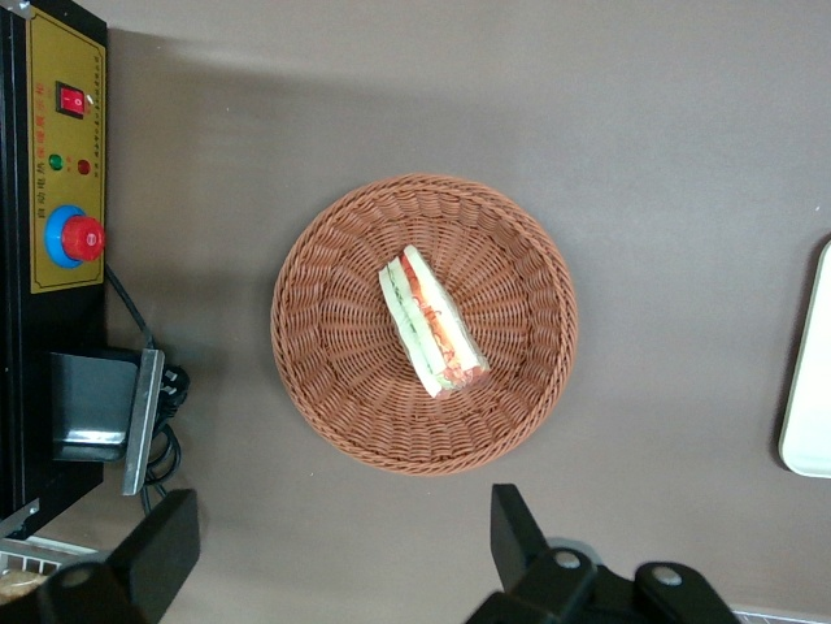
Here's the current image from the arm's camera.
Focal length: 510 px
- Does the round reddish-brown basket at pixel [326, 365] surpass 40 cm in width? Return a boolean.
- false
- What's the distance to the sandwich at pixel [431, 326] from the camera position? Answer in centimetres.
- The depth is 43.6 cm.
